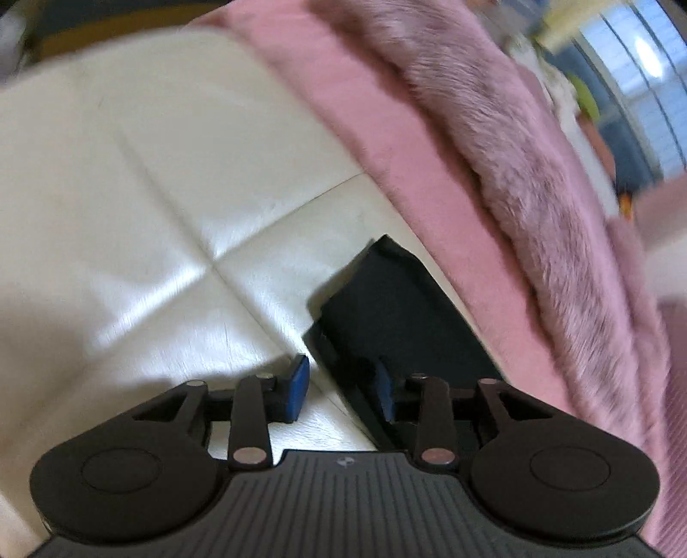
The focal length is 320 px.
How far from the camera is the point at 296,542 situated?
0.124 feet

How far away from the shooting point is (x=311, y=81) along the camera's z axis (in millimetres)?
255

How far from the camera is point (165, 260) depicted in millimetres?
149

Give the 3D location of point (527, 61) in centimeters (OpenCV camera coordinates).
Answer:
(102.2, -125.7, 122.9)

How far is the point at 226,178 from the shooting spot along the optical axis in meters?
0.185

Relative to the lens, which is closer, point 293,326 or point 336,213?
point 293,326

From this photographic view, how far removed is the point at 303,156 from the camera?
229mm

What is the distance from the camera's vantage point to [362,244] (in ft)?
0.768

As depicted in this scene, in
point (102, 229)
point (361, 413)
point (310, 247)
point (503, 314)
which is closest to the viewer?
point (102, 229)

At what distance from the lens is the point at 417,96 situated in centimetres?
26.9

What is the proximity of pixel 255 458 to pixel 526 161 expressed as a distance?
0.324m

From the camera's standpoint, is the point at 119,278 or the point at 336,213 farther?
the point at 336,213

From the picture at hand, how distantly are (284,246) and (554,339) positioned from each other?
331mm

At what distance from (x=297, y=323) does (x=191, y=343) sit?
63 millimetres

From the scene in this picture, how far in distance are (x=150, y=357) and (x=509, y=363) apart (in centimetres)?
33.1

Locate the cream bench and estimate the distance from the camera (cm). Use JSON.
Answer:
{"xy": [150, 193], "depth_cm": 15.2}

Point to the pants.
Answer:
(386, 309)

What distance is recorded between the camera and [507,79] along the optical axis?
24.0 centimetres

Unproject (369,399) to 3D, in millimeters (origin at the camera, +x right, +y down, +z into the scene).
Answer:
(15, 66, 179)
